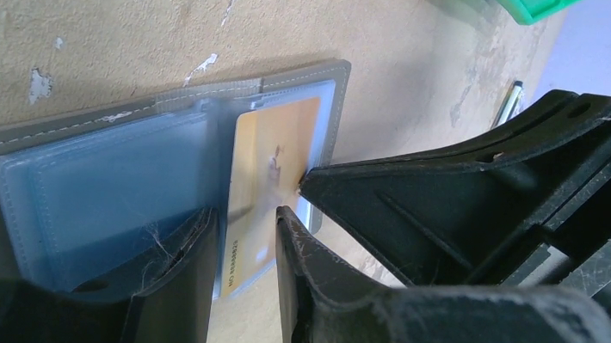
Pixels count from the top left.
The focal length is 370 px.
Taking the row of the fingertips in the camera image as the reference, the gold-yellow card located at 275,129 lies above it.
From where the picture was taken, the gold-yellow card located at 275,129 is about 14.9 centimeters away.
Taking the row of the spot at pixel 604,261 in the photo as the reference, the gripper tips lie above it.
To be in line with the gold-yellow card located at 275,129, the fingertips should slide 1.2 centimeters to the right.
